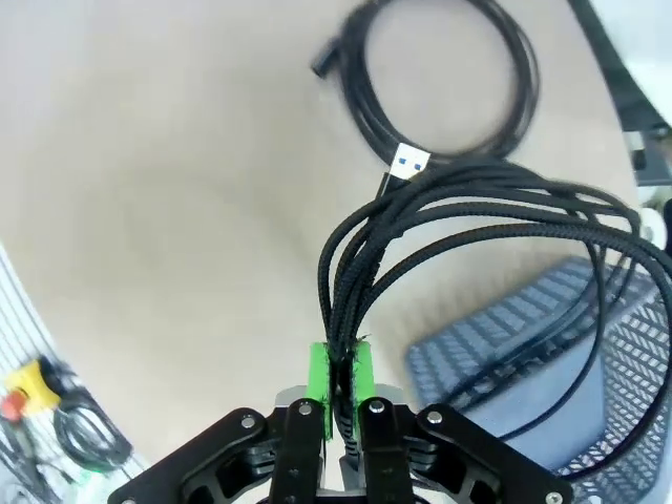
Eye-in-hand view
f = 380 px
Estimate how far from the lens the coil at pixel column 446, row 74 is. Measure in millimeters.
263
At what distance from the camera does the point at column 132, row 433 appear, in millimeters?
327
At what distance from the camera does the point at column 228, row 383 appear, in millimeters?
317
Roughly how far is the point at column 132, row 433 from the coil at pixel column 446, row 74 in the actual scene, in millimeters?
448
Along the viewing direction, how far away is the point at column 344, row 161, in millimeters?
277
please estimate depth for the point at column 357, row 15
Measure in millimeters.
240
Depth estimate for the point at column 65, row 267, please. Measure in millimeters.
282
